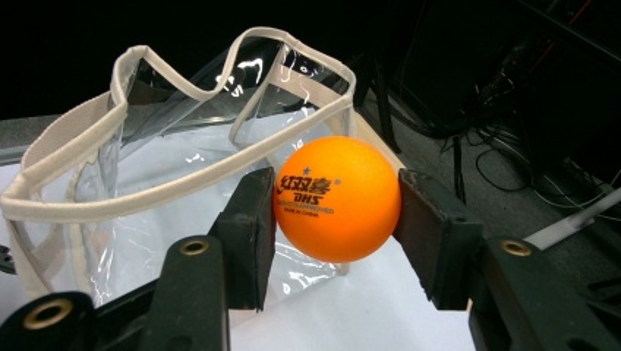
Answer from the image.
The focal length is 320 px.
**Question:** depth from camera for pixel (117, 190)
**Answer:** 376 mm

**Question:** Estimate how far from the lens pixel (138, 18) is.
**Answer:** 1034 mm

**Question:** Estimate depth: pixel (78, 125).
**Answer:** 235 mm

